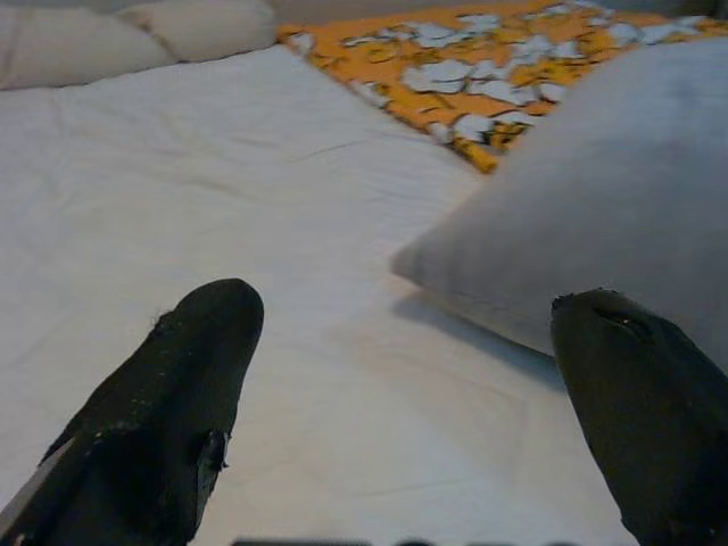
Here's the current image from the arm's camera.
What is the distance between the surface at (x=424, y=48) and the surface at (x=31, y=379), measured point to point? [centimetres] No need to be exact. Roughly 88 cm
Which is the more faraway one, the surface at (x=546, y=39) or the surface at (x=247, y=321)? The surface at (x=546, y=39)
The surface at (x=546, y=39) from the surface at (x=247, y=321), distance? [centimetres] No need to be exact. Roughly 108 cm
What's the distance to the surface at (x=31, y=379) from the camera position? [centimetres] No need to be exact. Roughly 34 cm
